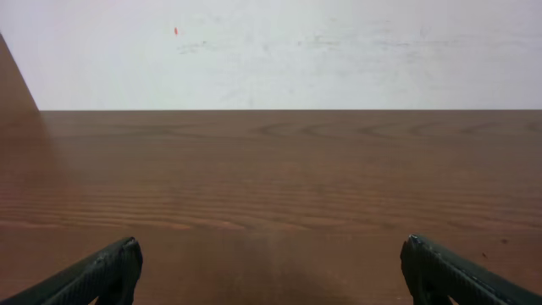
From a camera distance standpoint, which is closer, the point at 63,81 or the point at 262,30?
the point at 262,30

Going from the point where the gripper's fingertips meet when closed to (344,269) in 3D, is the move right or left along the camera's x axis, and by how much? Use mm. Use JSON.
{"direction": "right", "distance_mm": 72}

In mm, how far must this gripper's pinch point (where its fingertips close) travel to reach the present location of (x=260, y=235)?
222

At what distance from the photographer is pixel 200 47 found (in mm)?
534

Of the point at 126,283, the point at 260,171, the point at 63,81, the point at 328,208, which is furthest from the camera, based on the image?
the point at 63,81

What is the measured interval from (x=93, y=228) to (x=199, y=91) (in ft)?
1.131

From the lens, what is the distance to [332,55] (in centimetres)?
53.9

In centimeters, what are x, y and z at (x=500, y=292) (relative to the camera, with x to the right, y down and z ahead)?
(4.8, 2.9, 5.7)

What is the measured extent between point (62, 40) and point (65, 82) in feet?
0.292

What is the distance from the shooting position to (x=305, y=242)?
0.300 metres

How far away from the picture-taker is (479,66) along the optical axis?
1.790 feet

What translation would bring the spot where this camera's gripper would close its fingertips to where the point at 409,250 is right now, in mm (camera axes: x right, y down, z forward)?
(47, -1, -4)

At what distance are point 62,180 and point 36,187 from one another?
0.030 metres

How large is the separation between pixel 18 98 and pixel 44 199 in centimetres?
35.7

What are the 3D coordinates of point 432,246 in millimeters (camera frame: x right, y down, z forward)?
(47, 28, 80)

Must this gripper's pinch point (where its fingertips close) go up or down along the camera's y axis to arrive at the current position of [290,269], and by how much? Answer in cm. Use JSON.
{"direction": "down", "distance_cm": 8.2}

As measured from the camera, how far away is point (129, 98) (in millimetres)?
593

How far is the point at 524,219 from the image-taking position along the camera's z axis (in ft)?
1.070

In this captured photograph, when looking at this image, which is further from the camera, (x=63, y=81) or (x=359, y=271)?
(x=63, y=81)

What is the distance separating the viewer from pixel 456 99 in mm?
583

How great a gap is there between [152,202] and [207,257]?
12.0 centimetres

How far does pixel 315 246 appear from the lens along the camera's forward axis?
29.6cm

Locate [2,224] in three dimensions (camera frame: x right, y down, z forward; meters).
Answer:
(-0.323, 0.086, 0.326)

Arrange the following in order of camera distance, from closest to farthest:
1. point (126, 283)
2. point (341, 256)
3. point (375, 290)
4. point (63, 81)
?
point (126, 283)
point (375, 290)
point (341, 256)
point (63, 81)

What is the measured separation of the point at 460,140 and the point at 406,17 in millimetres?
244

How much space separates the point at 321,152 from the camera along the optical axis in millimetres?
454
